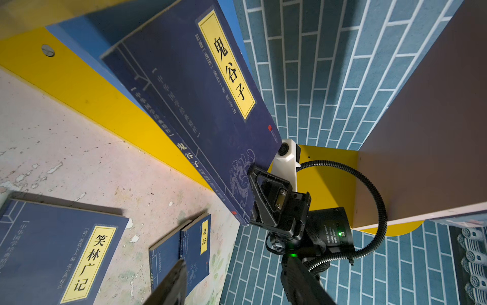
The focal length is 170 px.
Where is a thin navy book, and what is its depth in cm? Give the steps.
Position in the image: (195, 233)
Edge pixels: (193, 288), (195, 219)
Apparent span = √((195 - 193)² + (288 - 219)²) = 69 px
Actual span ≈ 18.6 cm
Depth = focal length × actual span / apparent span = 170 × 18.6 / 69 = 45.8 cm
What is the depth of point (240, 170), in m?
0.18
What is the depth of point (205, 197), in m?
0.52
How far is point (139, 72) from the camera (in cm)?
10.2
